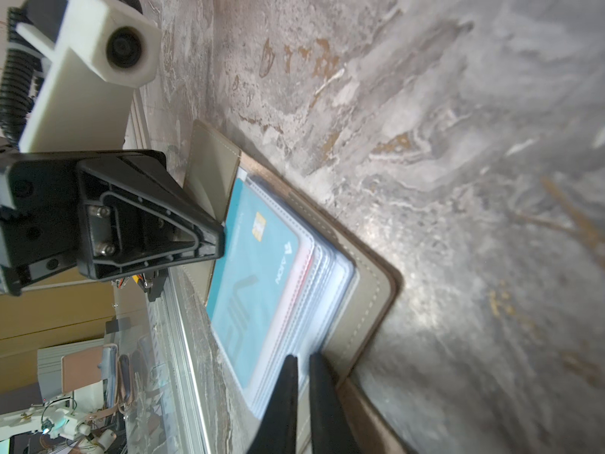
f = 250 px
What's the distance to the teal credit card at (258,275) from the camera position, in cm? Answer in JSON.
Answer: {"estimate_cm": 11.8}
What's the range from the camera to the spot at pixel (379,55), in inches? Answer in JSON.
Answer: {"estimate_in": 3.1}
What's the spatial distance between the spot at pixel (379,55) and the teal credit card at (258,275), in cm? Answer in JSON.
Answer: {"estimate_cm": 9.3}
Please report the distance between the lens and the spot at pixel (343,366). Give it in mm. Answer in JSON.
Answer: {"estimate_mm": 88}
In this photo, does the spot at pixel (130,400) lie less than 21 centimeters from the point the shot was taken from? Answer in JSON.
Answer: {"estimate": false}
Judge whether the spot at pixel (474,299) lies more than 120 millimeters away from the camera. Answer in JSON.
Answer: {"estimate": false}
